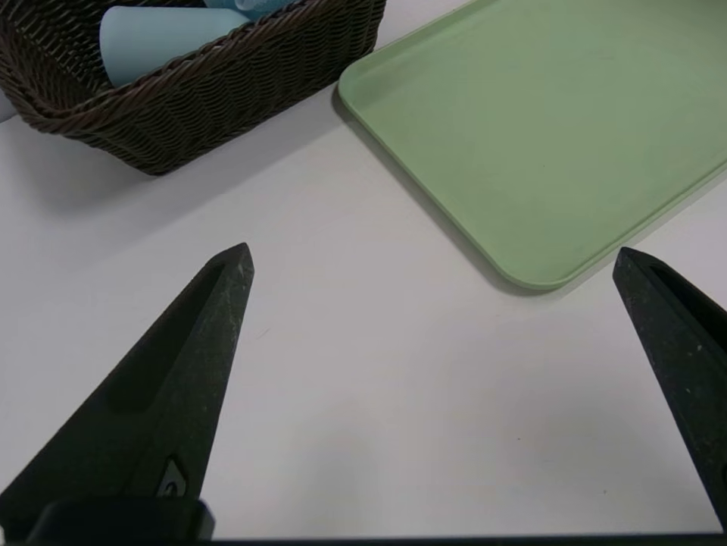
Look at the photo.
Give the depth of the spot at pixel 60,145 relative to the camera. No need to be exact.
18 in

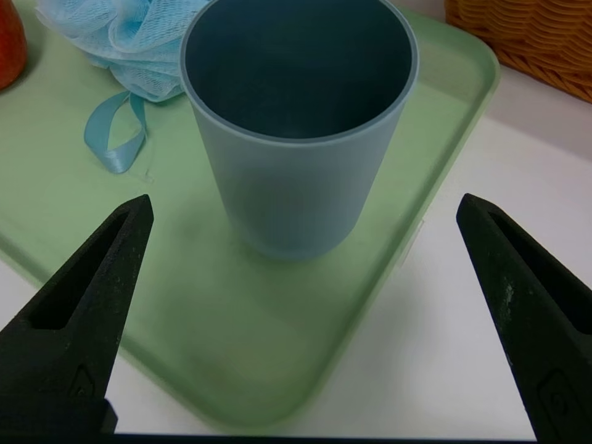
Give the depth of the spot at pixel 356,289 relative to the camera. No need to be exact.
8 in

